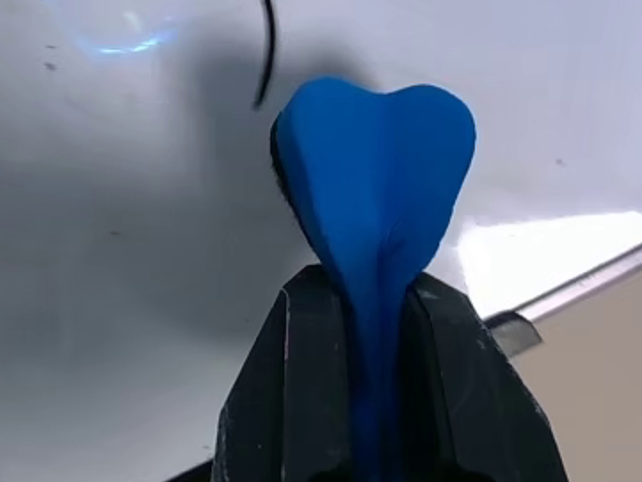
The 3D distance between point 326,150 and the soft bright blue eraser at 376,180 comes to 1 centimetre.
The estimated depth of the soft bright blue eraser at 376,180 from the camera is 12 centimetres.
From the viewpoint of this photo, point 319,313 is 11 centimetres away.
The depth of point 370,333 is 12 centimetres.
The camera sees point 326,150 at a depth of 12 centimetres.
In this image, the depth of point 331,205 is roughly 11 centimetres.
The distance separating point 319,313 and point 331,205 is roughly 2 centimetres.
